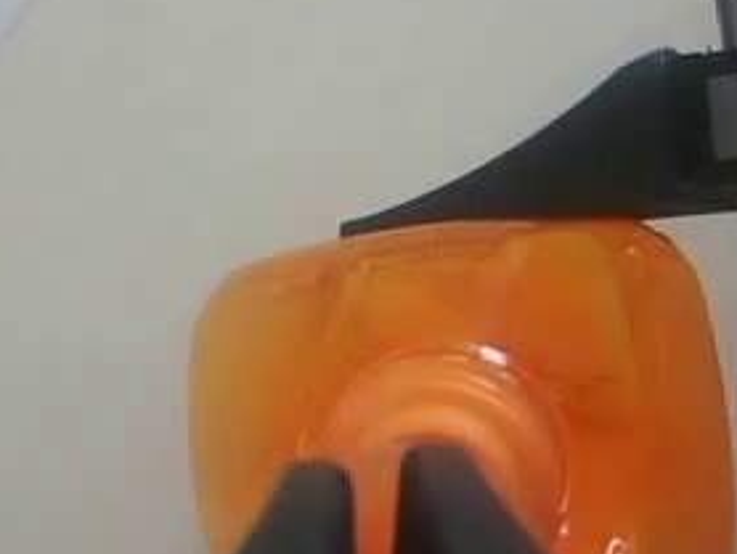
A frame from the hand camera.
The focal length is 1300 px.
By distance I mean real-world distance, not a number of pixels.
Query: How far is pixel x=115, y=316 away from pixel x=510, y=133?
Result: 144 mm.
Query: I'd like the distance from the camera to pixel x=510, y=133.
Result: 436 mm.
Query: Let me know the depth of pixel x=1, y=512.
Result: 407 mm.
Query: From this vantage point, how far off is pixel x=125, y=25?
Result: 476 mm.
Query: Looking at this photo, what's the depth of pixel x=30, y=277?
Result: 439 mm.
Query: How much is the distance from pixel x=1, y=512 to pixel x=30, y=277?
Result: 80 mm.
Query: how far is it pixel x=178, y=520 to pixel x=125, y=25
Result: 187 mm.
